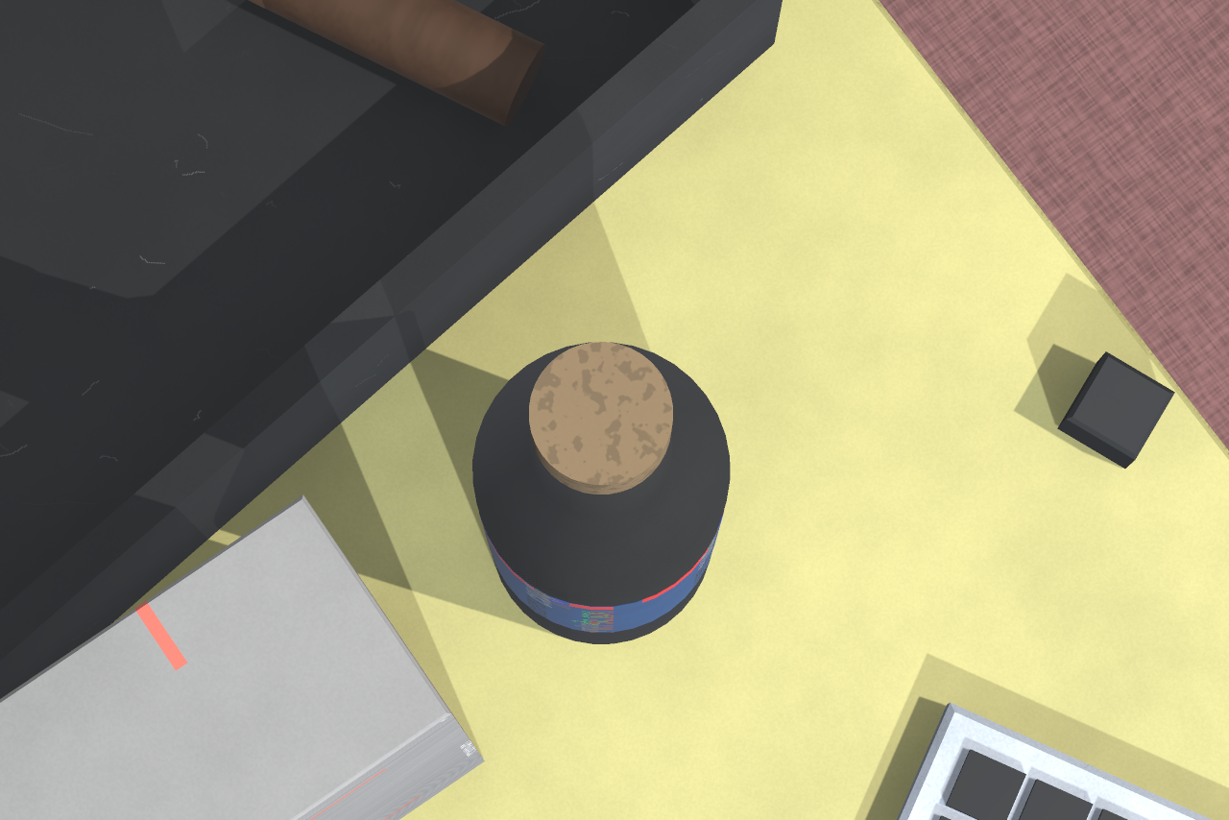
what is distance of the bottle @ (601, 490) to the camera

Approximately 76.9 centimeters

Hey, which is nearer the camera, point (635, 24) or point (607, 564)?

Point (607, 564)

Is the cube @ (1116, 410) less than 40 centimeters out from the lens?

Nope

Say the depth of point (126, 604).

Approximately 97.9 centimeters

